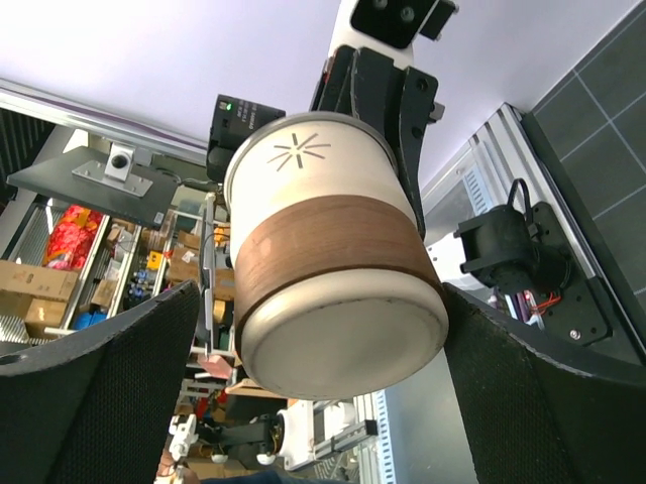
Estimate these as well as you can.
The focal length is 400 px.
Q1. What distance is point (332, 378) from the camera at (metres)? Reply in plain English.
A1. Point (332, 378) has a depth from the camera of 0.132 m.

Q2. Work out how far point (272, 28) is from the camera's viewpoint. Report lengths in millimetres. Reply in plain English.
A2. From the viewpoint of this photo, point (272, 28) is 558 mm away.

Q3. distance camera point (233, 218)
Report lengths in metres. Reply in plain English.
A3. Along the camera's viewing axis, point (233, 218) is 0.149 m out.

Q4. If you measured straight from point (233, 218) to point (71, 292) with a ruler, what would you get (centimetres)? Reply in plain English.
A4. The vector from point (233, 218) to point (71, 292) has a length of 366.3 cm.

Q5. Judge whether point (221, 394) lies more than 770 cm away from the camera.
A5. no

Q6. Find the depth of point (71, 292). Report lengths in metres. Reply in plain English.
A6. From where the picture was taken, point (71, 292) is about 3.174 m away.

